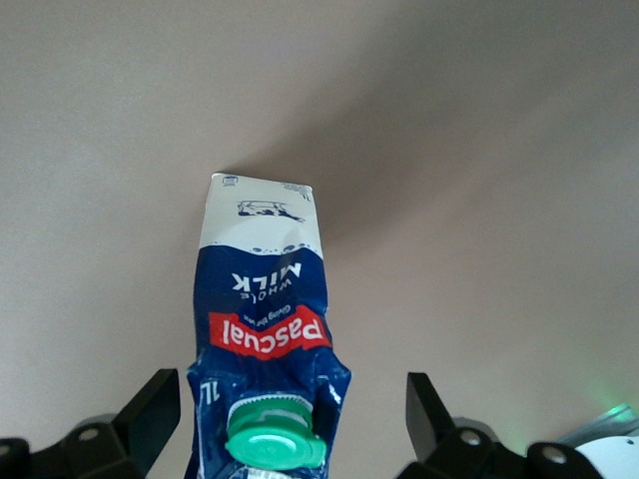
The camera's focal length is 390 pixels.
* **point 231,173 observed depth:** 28.2 cm.
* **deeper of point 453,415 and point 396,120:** Point 453,415.
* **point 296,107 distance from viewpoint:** 26.3 cm.
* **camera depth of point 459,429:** 11.0 cm.
